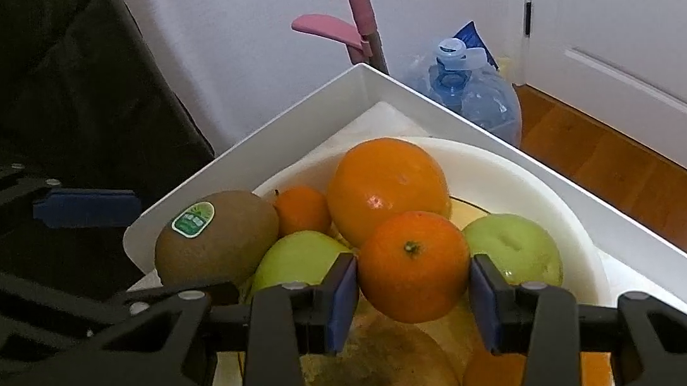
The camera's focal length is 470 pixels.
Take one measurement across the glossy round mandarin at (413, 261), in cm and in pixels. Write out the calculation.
Actual size ~ 3.4 cm
Opposite edges: (413, 211), (413, 323)
Size in the image = 323 - 211 = 112 px
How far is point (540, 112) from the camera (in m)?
1.394
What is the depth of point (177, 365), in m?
0.062
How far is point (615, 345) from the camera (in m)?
0.083
